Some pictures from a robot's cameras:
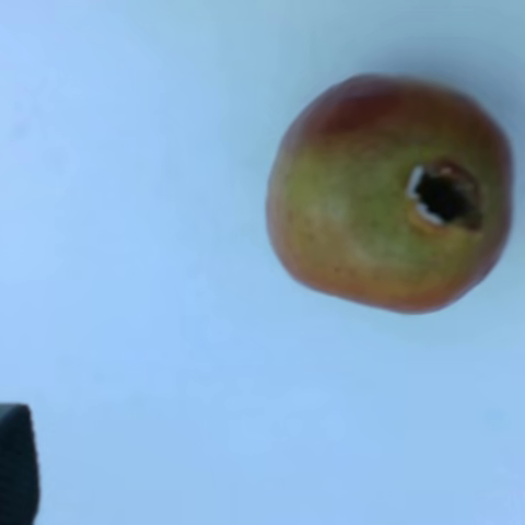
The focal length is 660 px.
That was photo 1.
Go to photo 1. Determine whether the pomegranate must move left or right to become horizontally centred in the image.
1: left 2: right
1
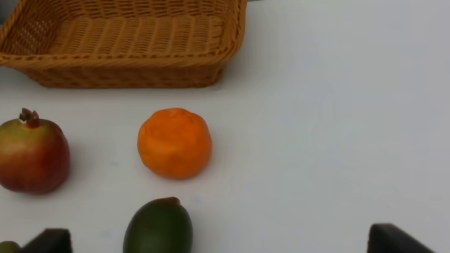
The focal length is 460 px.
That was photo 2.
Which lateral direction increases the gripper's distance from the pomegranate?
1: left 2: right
2
